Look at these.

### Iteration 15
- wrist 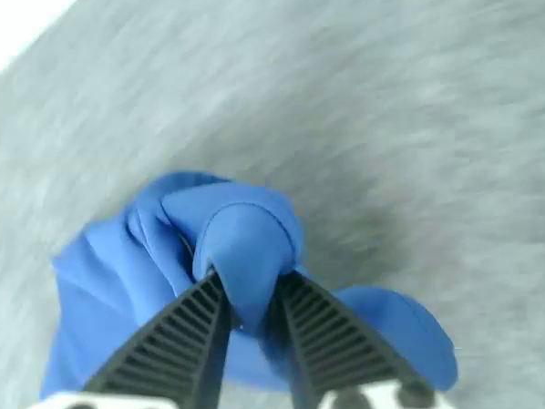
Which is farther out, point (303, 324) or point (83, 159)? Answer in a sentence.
Point (83, 159) is farther.
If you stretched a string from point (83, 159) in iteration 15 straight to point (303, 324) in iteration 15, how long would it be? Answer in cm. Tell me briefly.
Around 29.1 centimeters.
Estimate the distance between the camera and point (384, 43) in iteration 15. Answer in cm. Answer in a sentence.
It's 29.9 centimeters away.

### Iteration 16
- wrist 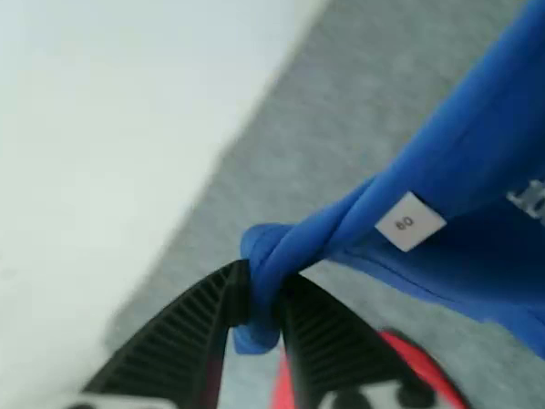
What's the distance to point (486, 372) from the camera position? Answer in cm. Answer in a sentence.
The camera is 29.4 centimeters from point (486, 372).

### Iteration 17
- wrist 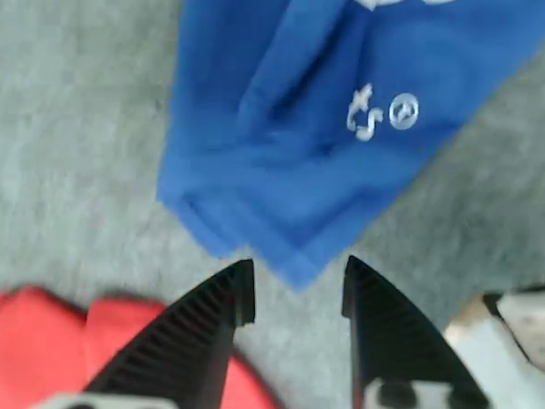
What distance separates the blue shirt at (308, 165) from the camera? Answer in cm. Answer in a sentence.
The depth is 20.2 centimeters.
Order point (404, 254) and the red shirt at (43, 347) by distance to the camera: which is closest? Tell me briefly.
Going with point (404, 254).
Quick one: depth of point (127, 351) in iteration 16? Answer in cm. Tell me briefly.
9.2 centimeters or so.

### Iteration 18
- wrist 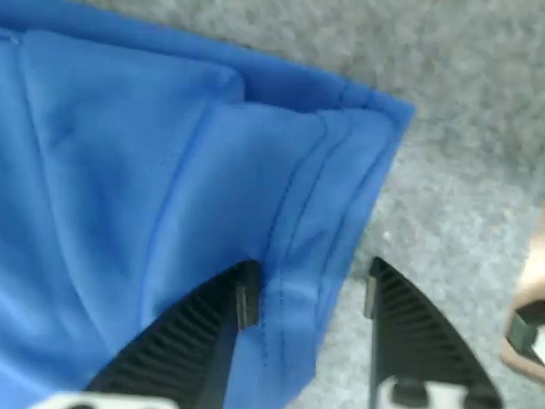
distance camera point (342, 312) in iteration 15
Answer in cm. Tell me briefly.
Estimated at 10.5 centimeters.

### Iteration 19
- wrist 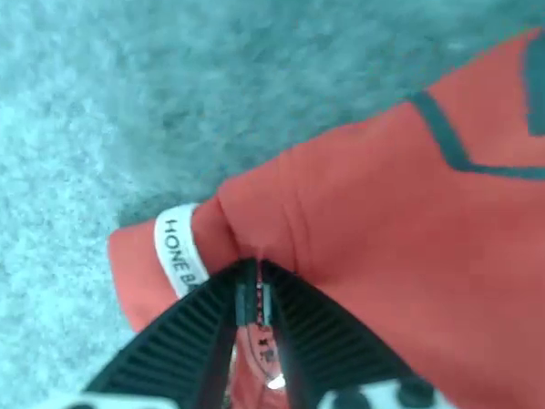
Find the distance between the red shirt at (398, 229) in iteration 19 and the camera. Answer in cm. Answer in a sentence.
It's 10.9 centimeters away.
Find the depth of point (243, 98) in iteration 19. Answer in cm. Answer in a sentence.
The camera is 10.6 centimeters from point (243, 98) in iteration 19.
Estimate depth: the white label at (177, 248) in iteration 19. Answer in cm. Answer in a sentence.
Its depth is about 11.1 centimeters.
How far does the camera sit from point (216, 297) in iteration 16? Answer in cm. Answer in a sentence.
Its depth is about 11.4 centimeters.
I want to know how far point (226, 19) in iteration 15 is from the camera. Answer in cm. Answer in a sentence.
It's about 32.9 centimeters away.
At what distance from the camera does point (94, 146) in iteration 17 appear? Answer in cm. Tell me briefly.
Somewhere near 22.3 centimeters.
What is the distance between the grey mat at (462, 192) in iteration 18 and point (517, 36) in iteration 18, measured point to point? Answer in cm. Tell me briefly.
Straight line: 4.1 centimeters.
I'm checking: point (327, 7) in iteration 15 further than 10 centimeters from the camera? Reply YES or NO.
YES.
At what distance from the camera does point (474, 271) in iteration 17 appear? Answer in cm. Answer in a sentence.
I'd say 20.3 centimeters.
